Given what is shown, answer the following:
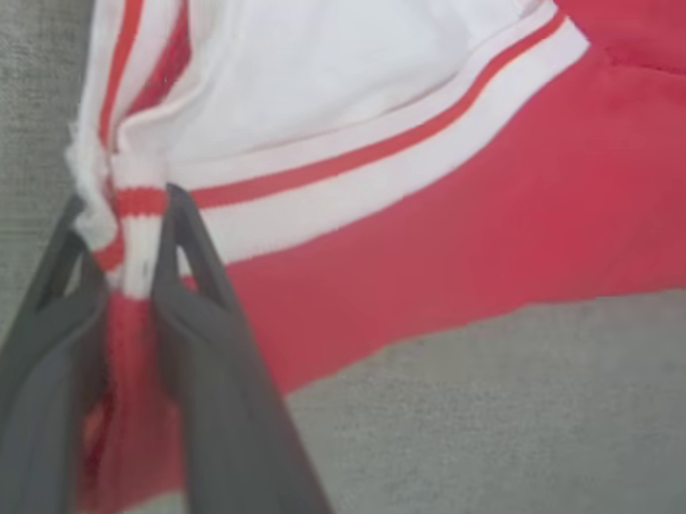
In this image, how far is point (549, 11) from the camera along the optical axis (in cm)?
19.8

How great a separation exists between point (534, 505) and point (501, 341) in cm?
6.0

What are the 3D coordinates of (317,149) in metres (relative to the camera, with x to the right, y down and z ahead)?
(-0.005, -0.024, 0.148)

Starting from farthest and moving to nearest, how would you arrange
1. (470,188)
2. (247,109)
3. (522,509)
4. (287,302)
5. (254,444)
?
(522,509) > (470,188) > (287,302) > (247,109) > (254,444)

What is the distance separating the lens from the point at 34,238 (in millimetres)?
134

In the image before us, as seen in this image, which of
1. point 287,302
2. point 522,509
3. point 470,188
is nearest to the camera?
point 287,302

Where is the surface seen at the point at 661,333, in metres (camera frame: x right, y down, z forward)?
(0.099, 0.023, 0.250)

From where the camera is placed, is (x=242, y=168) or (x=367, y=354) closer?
(x=242, y=168)

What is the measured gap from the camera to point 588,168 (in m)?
0.207

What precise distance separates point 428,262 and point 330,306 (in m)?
0.031

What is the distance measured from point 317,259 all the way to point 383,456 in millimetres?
70

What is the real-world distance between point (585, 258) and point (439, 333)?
1.99 inches

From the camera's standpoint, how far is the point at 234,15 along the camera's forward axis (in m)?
0.114

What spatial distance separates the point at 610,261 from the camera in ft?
0.733

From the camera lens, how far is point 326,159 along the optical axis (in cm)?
15.0

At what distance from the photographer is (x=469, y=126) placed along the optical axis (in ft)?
0.586

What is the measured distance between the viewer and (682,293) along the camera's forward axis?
0.823ft

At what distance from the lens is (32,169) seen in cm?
13.2

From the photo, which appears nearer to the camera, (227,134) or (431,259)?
(227,134)

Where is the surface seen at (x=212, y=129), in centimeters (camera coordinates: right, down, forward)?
(-2.4, -2.4, 12.3)

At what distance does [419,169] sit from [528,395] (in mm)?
91

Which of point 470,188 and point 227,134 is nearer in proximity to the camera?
point 227,134

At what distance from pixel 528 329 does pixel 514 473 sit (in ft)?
0.150
